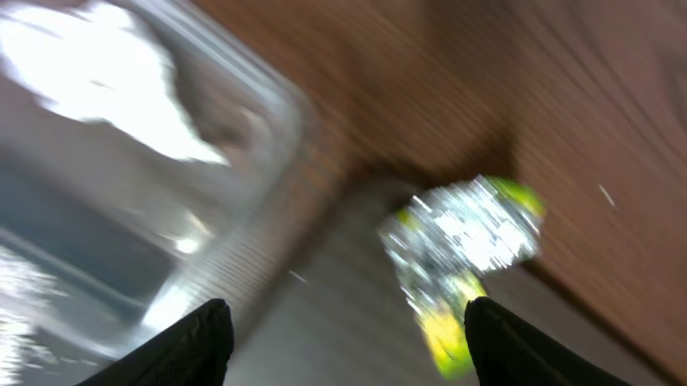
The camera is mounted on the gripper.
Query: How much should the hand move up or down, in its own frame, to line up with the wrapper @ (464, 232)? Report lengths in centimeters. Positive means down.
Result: 5
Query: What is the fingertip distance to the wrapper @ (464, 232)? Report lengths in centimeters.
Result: 15
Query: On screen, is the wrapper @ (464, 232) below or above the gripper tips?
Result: above
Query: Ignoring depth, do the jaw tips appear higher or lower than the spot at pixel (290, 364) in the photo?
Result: higher
